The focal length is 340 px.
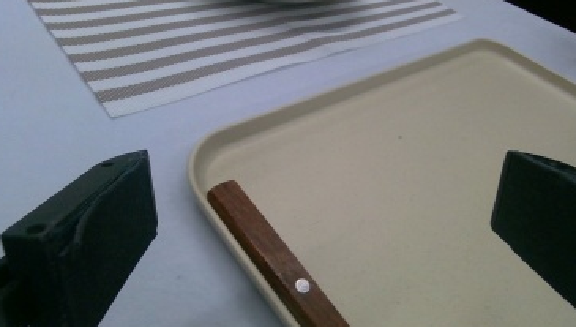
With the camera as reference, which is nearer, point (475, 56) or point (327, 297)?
point (327, 297)

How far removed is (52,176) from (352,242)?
0.15 m

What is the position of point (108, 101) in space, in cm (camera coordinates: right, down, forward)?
(-10.9, -3.7, 20.5)

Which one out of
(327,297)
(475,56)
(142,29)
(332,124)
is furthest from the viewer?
(475,56)

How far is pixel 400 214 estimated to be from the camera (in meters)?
0.19

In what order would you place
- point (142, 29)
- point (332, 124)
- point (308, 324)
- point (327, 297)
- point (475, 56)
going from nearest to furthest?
point (308, 324)
point (327, 297)
point (332, 124)
point (142, 29)
point (475, 56)

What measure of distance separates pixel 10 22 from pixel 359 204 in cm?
26.9

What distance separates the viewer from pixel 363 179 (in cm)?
20.3

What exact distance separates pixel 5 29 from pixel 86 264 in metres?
0.26

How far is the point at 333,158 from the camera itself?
0.684ft

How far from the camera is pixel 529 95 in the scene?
0.32 meters

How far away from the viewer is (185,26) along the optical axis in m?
0.28

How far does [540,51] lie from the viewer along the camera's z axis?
1.390 feet

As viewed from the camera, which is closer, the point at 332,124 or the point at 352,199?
the point at 352,199

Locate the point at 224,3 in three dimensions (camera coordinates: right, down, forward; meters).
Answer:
(-0.061, -0.153, 0.325)

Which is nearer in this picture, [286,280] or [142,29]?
[286,280]

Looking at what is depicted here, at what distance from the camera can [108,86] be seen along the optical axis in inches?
8.45

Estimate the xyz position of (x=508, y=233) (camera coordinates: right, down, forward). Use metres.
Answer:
(0.057, 0.018, 0.088)

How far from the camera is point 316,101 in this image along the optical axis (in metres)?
0.23

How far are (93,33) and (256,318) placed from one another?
0.23m

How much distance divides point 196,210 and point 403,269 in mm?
105

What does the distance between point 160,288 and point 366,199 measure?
114mm

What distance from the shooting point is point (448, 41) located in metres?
0.39
